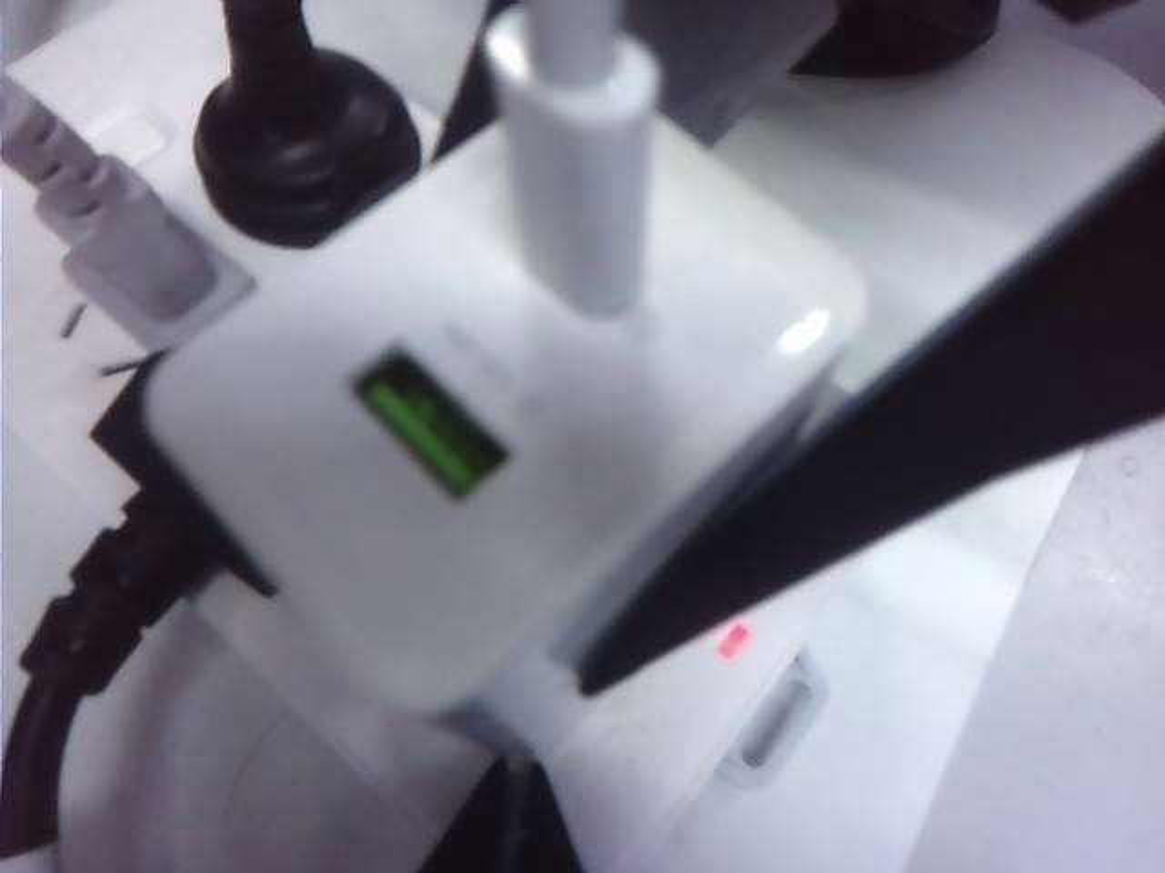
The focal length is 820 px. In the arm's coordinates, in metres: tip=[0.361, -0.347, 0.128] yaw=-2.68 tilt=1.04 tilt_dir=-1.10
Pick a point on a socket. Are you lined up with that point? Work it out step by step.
Socket: pixel (983, 164)
Where the gripper would land if lowered vertically: (540, 813)
Error right in the image: about 0.103 m
Error up in the image: about 0.153 m
Image right, in the arm's axes = (cos(yaw), sin(yaw)) = (cos(-2.68), sin(-2.68)) = (-0.895, -0.445)
Image up, in the arm's axes = (-sin(yaw), cos(yaw)) = (0.445, -0.895)
Move = error right * image right + error up * image up = 0.103 * (-0.895, -0.445) + 0.153 * (0.445, -0.895) = (-0.024, -0.183) m
Goal = tip + move = (0.361, -0.347) + (-0.024, -0.183) = (0.337, -0.530) m
Distance to move = sqrt((-0.024)^2 + (-0.183)^2) = 0.185 m
Lined up (within 0.02 m)? 0.185 >= 0.02, so no
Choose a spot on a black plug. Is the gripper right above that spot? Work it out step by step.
Black plug: pixel (301, 119)
Where the gripper would land if lowered vertically: (540, 813)
Error right in the image: about -0.046 m
Error up in the image: about 0.109 m
Image right, in the arm's axes = (cos(yaw), sin(yaw)) = (cos(-2.68), sin(-2.68)) = (-0.895, -0.445)
Image up, in the arm's axes = (-sin(yaw), cos(yaw)) = (0.445, -0.895)
Move = error right * image right + error up * image up = -0.046 * (-0.895, -0.445) + 0.109 * (0.445, -0.895) = (0.090, -0.077) m
Goal = tip + move = (0.361, -0.347) + (0.090, -0.077) = (0.451, -0.424) m
Distance to move = sqrt(0.090^2 + (-0.077)^2) = 0.118 m
Lined up (within 0.02 m)? 0.118 >= 0.02, so no
